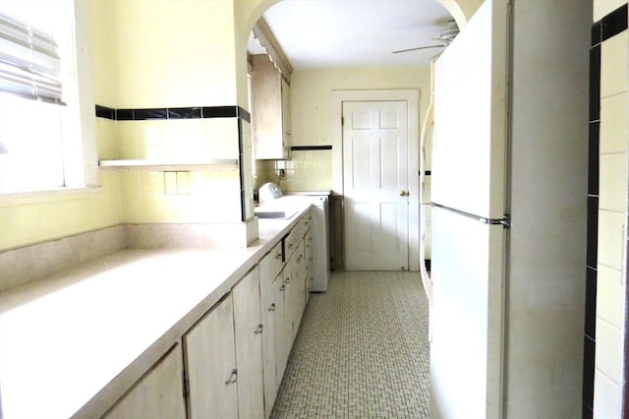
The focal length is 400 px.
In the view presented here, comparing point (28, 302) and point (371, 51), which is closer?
point (28, 302)

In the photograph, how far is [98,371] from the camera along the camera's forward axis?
655 millimetres

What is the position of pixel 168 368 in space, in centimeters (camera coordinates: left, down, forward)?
(30, 33, 83)

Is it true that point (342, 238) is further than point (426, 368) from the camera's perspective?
Yes

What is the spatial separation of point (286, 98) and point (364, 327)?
255cm

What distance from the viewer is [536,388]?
3.52ft

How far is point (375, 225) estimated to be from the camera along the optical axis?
183 inches

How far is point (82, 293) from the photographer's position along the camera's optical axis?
1112 mm

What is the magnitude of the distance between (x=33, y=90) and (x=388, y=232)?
3822 mm

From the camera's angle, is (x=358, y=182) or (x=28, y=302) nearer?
(x=28, y=302)

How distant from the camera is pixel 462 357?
129cm

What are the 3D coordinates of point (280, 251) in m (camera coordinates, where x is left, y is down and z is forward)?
(0.18, 0.23, 2.17)

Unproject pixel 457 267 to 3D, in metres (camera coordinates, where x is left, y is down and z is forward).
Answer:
(-0.48, 0.19, 1.36)

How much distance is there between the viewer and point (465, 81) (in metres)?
1.24

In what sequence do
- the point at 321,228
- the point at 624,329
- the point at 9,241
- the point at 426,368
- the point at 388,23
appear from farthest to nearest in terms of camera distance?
the point at 321,228 > the point at 388,23 > the point at 426,368 > the point at 9,241 > the point at 624,329

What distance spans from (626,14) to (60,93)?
1.67m

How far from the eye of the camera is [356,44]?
375cm

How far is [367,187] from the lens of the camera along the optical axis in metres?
4.63

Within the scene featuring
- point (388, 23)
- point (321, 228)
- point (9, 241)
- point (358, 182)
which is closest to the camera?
point (9, 241)

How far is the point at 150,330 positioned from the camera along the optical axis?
818mm

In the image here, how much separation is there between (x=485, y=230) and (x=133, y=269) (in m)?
1.13

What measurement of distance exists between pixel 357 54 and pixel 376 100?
653 millimetres

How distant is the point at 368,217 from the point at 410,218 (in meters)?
0.48
